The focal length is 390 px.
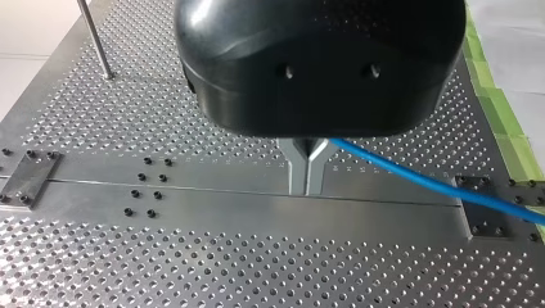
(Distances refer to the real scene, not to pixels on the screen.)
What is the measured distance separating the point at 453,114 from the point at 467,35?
0.270 m

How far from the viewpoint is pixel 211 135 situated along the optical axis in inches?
24.22

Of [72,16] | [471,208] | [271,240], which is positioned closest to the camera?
[271,240]

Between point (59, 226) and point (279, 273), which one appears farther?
point (59, 226)

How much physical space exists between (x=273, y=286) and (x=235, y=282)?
4.4 cm

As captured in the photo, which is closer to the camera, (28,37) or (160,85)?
(160,85)

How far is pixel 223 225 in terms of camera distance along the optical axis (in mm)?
509

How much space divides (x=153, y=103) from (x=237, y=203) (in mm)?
255

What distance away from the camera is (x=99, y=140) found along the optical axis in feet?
1.978

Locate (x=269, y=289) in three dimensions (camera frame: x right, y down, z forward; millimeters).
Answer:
(-9, 143, 454)

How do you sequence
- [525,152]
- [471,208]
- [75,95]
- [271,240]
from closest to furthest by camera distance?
[271,240]
[471,208]
[525,152]
[75,95]

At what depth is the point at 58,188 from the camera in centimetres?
54.1

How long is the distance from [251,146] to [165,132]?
139 millimetres

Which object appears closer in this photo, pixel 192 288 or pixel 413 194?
pixel 192 288

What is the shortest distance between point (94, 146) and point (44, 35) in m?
1.489

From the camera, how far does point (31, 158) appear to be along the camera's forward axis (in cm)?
56.9

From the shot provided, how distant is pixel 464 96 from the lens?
0.688 metres

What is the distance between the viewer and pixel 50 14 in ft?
5.461

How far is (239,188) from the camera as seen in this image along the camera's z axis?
0.549 metres

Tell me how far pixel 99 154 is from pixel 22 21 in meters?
1.522

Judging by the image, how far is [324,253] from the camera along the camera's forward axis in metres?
0.486

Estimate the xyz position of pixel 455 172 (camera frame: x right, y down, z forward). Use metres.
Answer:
(0.262, 0.009, 0.576)

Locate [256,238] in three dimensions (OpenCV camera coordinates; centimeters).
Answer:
(-2.6, 9.2, 49.7)
